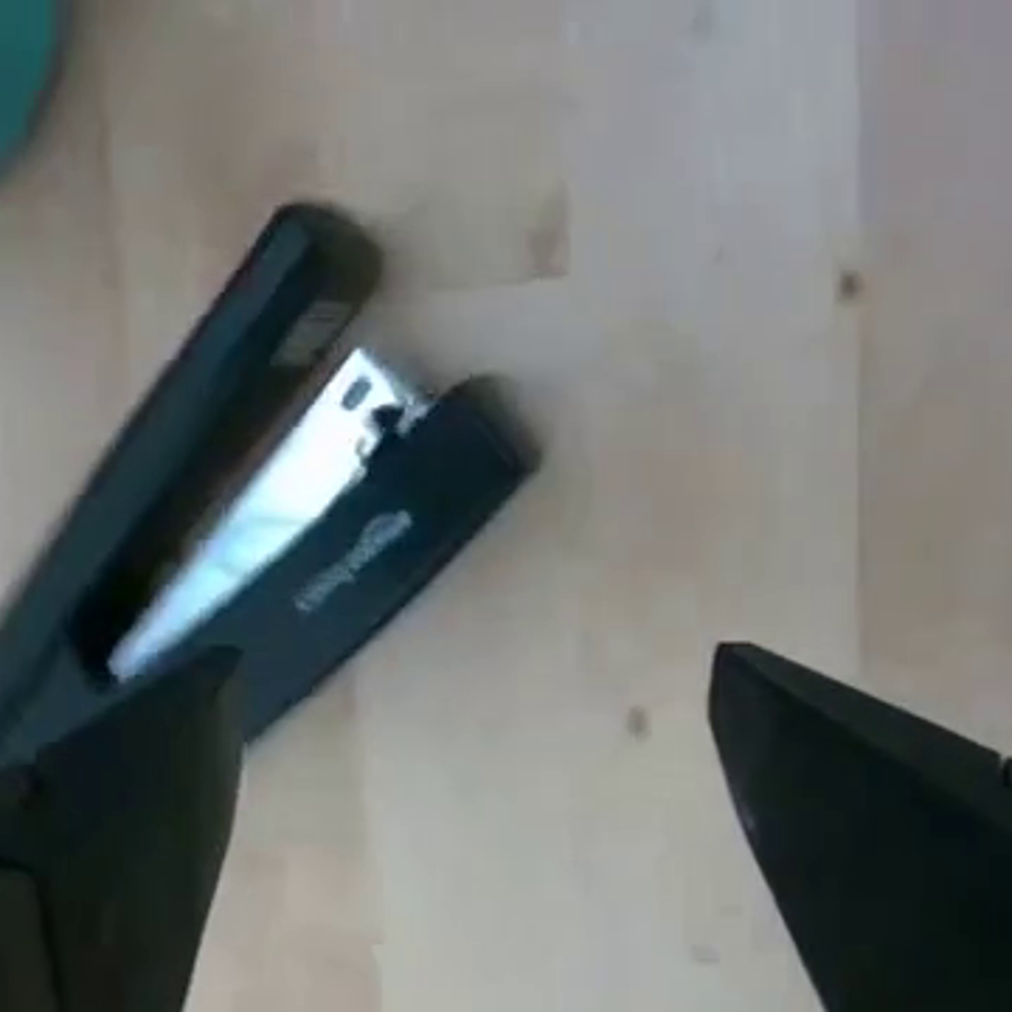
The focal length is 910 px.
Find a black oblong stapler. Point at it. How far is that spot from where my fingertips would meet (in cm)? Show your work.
Where the fingertips would meet: pixel (474, 674), depth ≈ 11.0 cm
Black oblong stapler: pixel (299, 482), depth ≈ 15.7 cm
Ahead = object depth - fingertip depth = 15.7 - 11.0 = 4.7 cm
Right of the fingertips ≈ -2.6 cm
Down from the fingertips ≈ -2.5 cm
Distance = √(ahead² + right² + down²) = √(4.7² + (-2.6)² + (-2.5)²) = 5.9 cm
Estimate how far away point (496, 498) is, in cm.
14.8
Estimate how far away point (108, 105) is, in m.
0.19
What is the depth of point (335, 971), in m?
0.20
